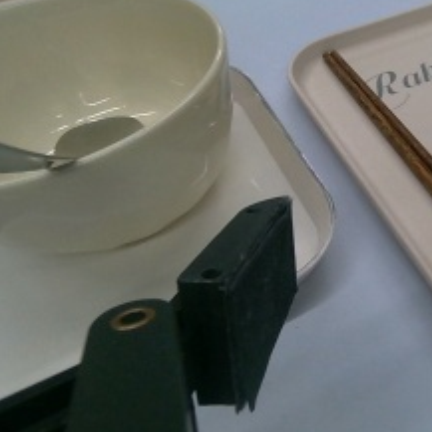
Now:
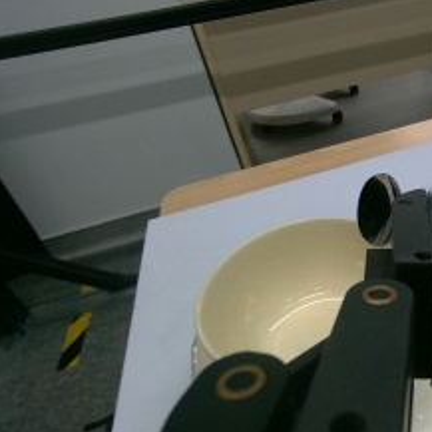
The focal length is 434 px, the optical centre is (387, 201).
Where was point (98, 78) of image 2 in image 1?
out of view
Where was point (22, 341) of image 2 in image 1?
out of view
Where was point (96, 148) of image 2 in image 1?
out of view
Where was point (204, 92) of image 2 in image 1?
out of view
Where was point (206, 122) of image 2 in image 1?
out of view
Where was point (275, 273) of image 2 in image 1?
[25, 76]
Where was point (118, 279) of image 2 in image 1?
out of view
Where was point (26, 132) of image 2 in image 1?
out of view
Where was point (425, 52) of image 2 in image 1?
out of view
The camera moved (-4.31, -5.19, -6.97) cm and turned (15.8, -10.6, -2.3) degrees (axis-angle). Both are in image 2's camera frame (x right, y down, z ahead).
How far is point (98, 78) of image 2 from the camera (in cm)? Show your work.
Match in image 1: out of view, so can't triangulate
Depth ≈ 121.4 cm
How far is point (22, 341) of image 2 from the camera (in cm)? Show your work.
Match in image 1: out of view, so can't triangulate
Depth ≈ 114.6 cm
